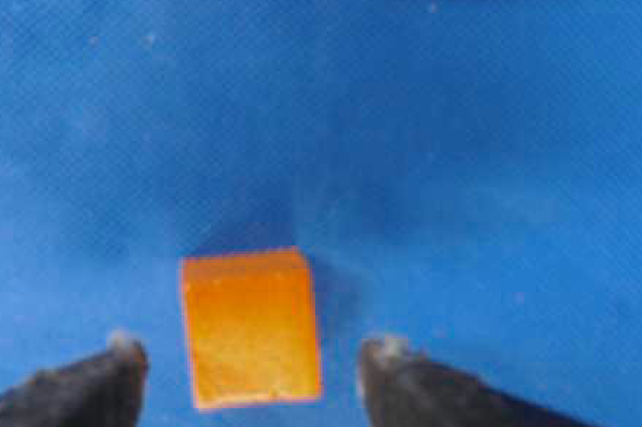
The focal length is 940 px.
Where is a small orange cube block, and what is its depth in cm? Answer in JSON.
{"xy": [250, 323], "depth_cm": 18.0}
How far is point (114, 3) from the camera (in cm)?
18.8
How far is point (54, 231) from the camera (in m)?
0.197
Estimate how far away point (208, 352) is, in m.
0.181
